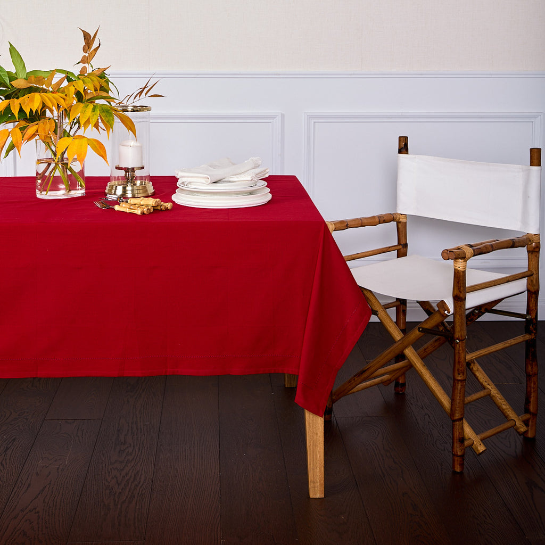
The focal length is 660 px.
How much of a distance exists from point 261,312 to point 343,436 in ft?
2.23

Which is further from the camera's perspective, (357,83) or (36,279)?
(357,83)

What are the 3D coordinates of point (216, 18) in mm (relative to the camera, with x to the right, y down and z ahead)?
(-249, -1136, 2955)

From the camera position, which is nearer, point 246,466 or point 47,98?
point 47,98

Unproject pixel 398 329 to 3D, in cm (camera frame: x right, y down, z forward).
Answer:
(43, 19, 223)

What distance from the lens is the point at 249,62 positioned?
3010mm

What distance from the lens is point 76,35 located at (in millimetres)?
2943

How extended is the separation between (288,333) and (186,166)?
64.7 inches

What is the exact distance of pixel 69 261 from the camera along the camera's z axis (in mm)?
1631

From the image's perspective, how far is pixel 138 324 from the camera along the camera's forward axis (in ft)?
5.50

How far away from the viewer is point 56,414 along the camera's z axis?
2279 millimetres

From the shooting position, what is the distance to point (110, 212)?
176 cm

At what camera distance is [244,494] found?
6.02ft

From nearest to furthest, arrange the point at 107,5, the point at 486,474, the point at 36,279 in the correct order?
the point at 36,279 < the point at 486,474 < the point at 107,5

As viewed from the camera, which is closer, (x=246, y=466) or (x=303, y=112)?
(x=246, y=466)

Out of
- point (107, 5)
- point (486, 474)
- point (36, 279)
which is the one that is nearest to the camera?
point (36, 279)

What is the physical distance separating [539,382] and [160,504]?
60.1 inches

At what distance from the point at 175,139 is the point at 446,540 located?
6.94 feet

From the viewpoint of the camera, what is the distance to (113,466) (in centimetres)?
197

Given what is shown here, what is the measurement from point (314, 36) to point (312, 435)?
1.94 metres

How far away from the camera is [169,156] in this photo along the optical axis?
3094 millimetres

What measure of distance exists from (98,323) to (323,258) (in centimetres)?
59

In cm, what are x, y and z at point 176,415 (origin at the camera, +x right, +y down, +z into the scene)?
(-33, 50, 229)
